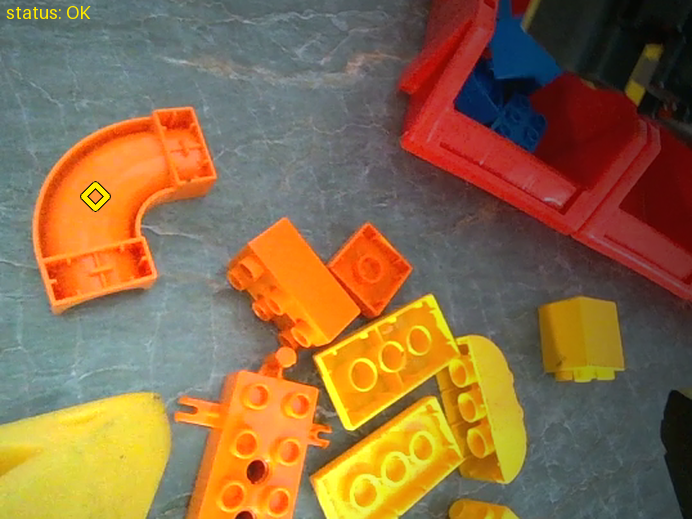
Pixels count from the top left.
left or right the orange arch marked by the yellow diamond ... Left.
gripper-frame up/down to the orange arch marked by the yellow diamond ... 0.5 cm up.
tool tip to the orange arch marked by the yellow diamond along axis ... 9.5 cm.
